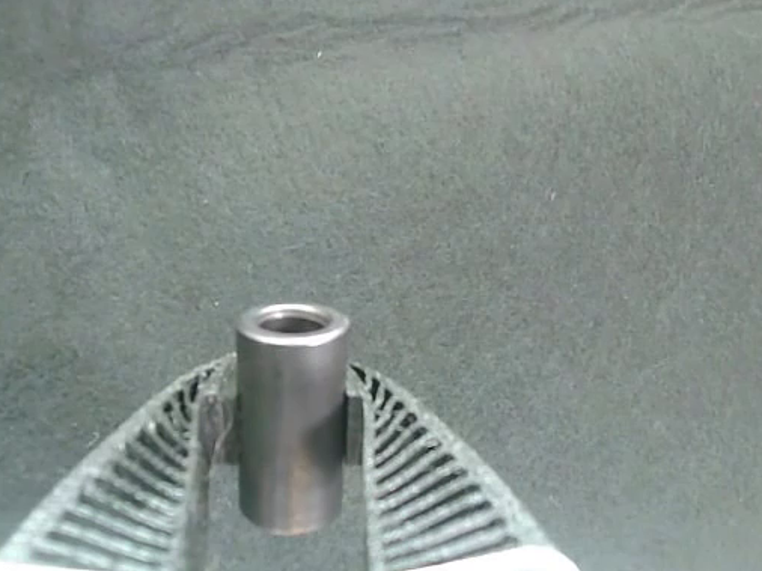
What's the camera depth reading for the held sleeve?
approximately 116mm
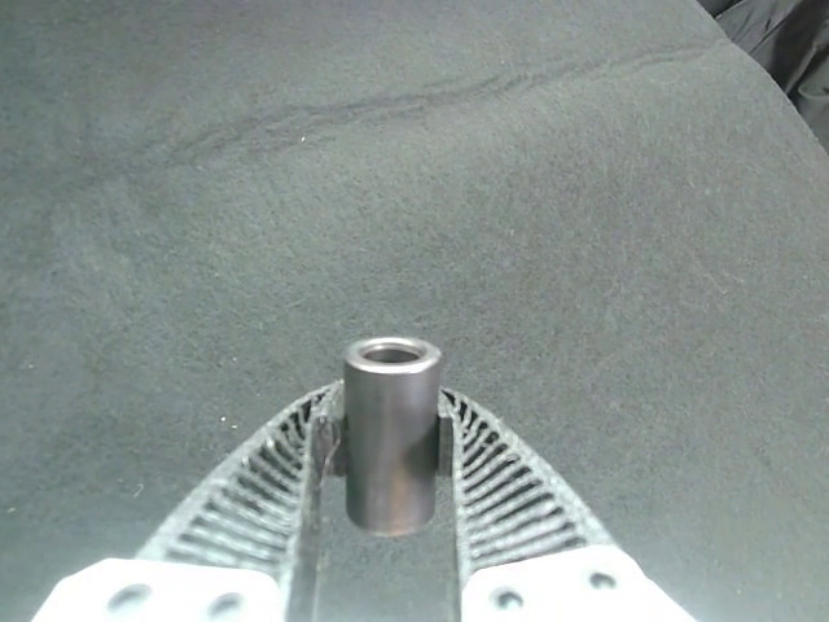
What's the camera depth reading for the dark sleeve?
approximately 116mm
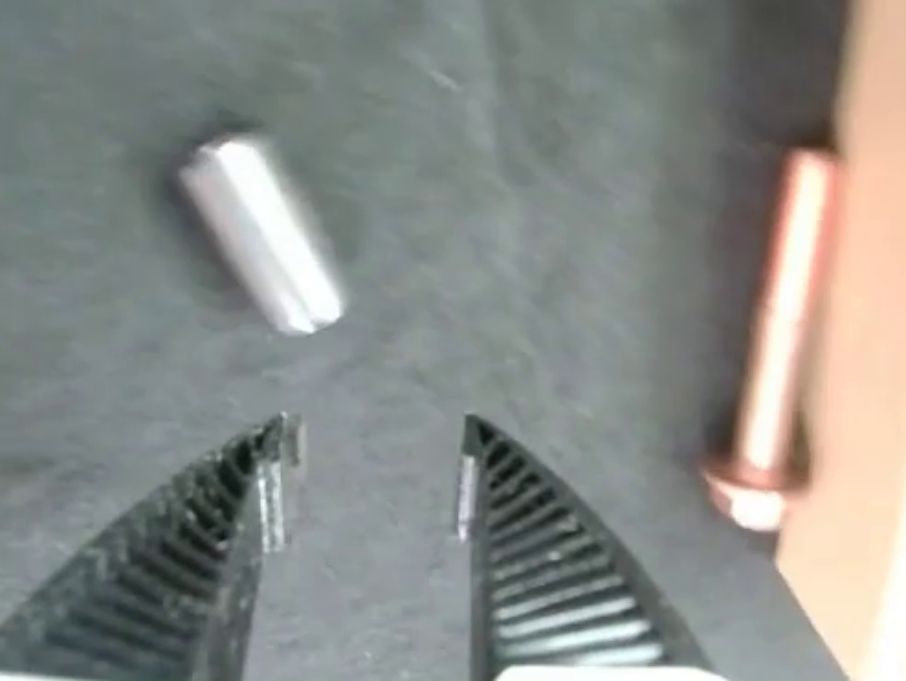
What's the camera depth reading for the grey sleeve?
approximately 177mm
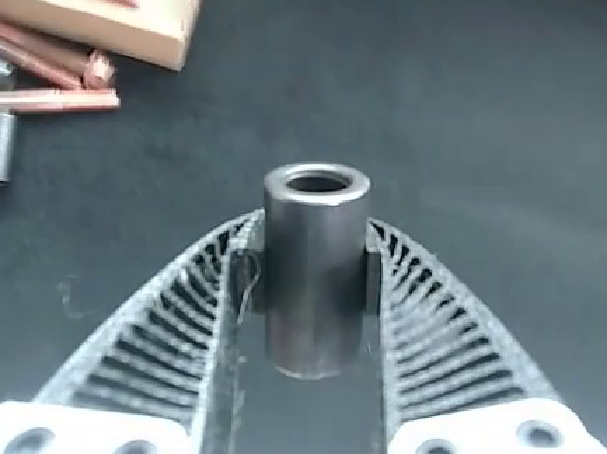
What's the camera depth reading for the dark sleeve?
approximately 117mm
